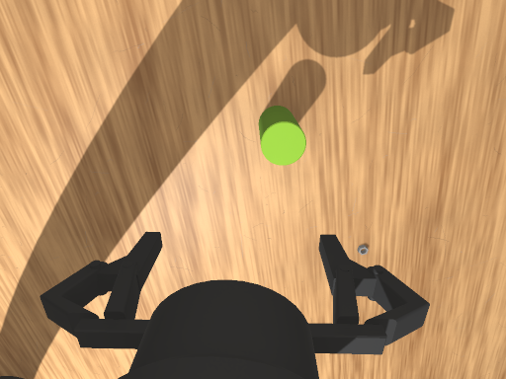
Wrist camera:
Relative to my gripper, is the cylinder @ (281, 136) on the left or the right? right
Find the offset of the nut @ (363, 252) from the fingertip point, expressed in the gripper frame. 127 mm to the right; 112 mm down; 143 mm forward
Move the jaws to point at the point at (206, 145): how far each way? 41 mm to the left; 11 mm up
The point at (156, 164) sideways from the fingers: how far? 90 mm to the left
